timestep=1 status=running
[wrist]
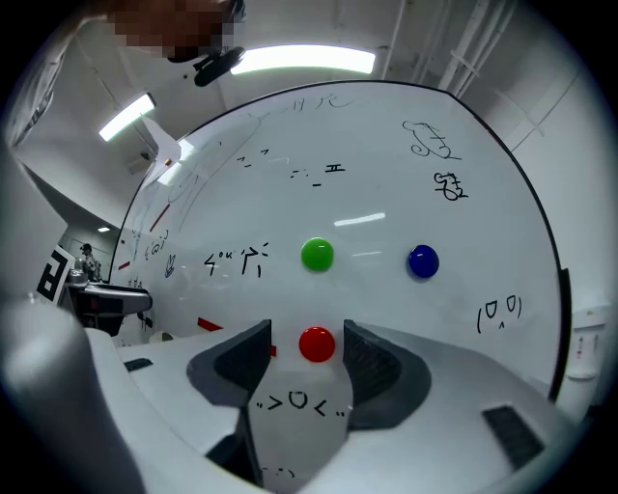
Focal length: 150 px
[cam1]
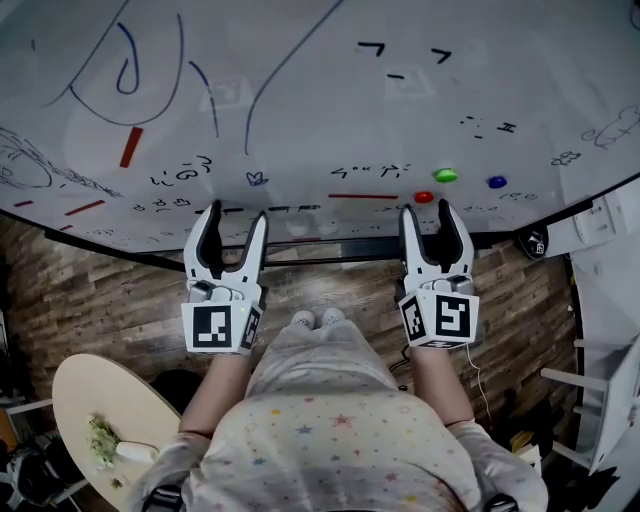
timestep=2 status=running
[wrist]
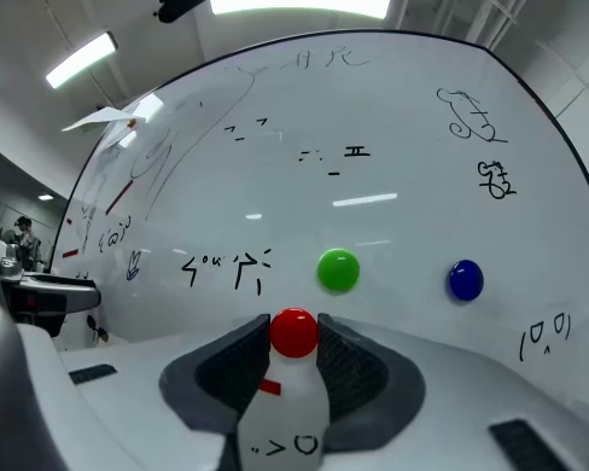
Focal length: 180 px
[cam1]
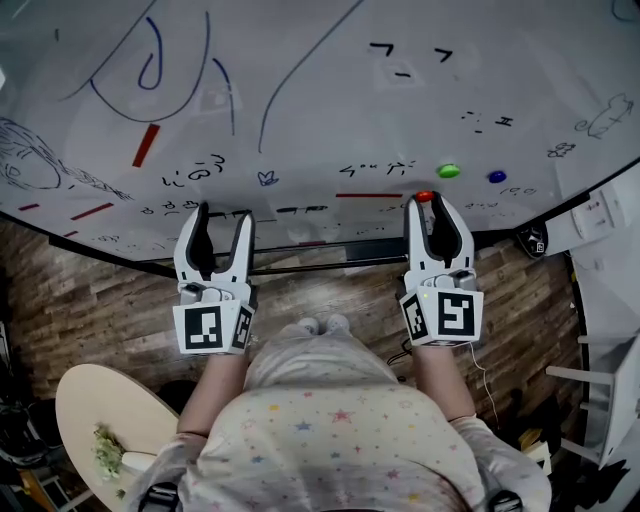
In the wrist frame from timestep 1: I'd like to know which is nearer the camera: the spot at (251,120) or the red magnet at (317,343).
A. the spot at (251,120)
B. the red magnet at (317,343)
B. the red magnet at (317,343)
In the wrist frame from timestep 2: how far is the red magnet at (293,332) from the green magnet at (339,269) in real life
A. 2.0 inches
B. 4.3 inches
A. 2.0 inches
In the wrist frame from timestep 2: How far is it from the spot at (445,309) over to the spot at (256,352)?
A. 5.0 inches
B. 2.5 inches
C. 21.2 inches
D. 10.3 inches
A. 5.0 inches
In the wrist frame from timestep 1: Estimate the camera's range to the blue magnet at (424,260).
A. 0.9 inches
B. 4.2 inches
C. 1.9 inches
B. 4.2 inches
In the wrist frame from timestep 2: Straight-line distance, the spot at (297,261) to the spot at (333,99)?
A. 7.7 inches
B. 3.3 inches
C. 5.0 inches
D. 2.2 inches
A. 7.7 inches
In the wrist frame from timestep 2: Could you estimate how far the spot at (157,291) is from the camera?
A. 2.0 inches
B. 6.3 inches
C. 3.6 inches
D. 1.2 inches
B. 6.3 inches
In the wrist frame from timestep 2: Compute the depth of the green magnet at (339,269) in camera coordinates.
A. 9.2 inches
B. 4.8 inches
B. 4.8 inches
